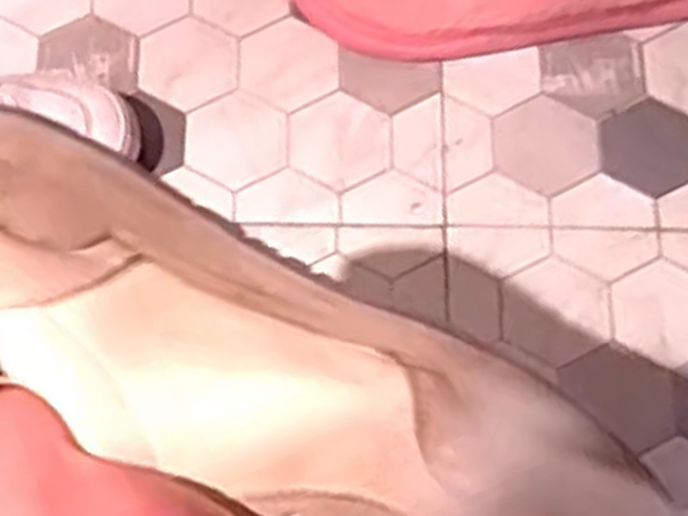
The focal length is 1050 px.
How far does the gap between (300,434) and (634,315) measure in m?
0.38

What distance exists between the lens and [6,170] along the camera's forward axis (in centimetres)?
26.8

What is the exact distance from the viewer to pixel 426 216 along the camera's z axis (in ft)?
1.97

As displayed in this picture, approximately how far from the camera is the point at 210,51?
2.070 feet

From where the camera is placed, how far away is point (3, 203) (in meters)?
0.26

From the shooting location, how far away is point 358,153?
61.2cm

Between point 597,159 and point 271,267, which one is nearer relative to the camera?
point 271,267

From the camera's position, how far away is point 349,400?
25.6 cm

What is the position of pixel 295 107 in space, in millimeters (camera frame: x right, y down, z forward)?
(-29, -89, 620)

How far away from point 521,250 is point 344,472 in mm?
353

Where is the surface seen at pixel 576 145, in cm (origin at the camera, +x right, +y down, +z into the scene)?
(13.4, -6.5, 62.1)

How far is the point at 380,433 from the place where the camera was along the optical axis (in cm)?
25.8

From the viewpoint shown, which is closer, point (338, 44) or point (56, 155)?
point (56, 155)

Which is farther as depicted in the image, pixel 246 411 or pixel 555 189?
pixel 555 189

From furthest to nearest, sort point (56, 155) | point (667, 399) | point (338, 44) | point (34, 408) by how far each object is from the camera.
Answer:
point (338, 44) > point (667, 399) > point (56, 155) > point (34, 408)

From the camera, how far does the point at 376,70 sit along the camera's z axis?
62.8cm

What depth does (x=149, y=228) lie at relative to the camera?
274mm

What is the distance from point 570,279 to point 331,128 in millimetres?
162

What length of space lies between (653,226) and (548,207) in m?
0.06

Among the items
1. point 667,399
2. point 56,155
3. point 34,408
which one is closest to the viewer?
point 34,408

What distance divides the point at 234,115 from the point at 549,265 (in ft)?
0.66

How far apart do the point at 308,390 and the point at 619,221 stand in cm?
39.2

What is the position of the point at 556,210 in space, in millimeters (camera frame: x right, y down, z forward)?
(121, -27, 609)
